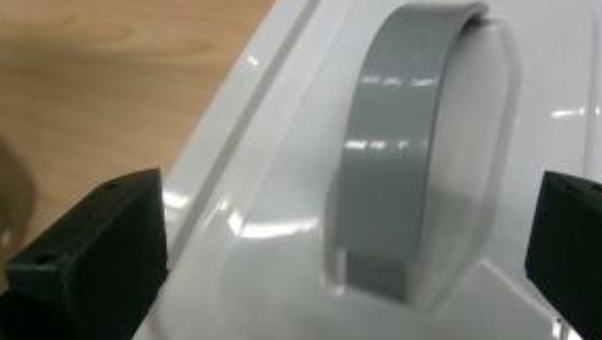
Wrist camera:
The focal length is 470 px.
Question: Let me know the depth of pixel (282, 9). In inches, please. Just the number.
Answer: 8.8

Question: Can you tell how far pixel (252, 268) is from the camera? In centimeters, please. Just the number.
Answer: 15.6

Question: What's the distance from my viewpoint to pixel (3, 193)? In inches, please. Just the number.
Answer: 7.6

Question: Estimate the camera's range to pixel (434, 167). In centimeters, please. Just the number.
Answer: 16.6

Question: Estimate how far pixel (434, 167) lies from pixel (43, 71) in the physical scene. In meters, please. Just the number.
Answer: 0.195

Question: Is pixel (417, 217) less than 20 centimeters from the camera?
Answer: Yes

